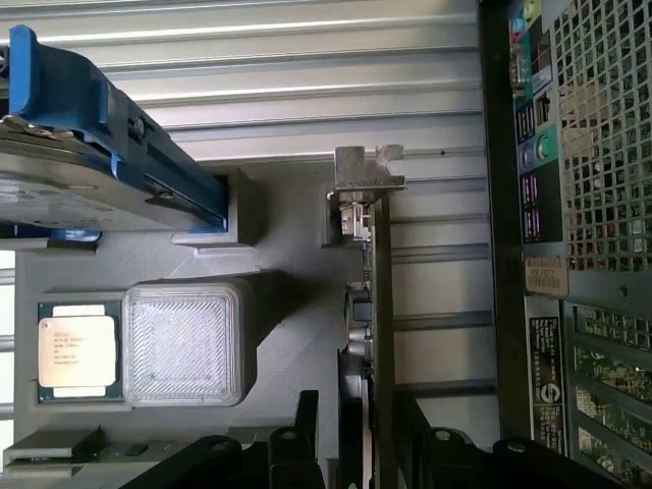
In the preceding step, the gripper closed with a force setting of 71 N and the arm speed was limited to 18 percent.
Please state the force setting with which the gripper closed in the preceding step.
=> The gripper closed with a force setting of 71 N.
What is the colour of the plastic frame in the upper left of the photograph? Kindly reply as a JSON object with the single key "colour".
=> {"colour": "blue"}
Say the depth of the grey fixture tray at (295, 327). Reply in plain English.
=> It's 230 mm away.
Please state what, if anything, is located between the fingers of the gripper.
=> An upright circuit board with a metal bracket is between the black fingers of the gripper.
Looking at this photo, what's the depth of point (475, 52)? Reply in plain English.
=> I'd say 241 mm.
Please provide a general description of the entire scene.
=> The photograph shows a grey fixture holding several computer components, including a processor chip, a translucent plastic box and a metal unit in a blue frame. Black gripper fingers enter from the bottom edge, on either side of an upright circuit board. A computer chassis with ports and a perforated metal panel stands on the right, and a ridged metallic surface lies behind.
